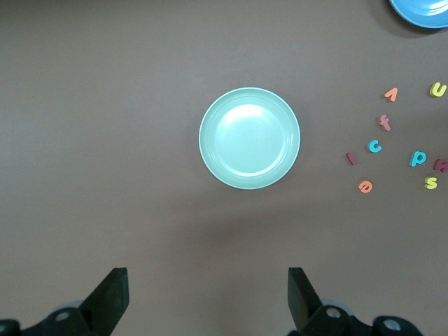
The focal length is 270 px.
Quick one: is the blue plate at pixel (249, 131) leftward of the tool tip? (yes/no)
No
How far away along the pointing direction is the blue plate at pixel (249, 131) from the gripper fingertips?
15.4 inches
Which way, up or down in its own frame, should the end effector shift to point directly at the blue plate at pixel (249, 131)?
Up
